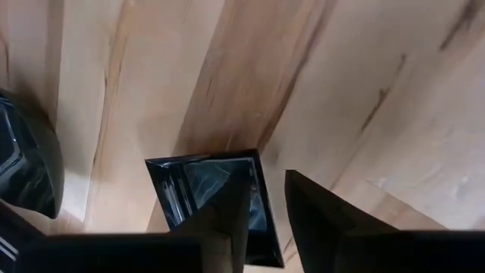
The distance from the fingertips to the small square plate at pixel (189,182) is 3.7 centimetres.
